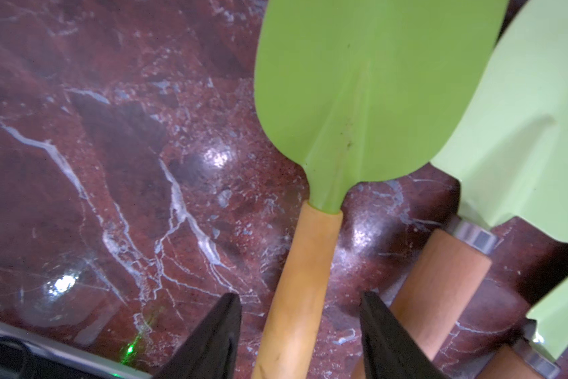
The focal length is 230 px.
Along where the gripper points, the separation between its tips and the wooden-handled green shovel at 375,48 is 2 cm.
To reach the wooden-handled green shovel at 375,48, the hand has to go right.
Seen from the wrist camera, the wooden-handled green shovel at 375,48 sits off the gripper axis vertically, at 9 cm up.
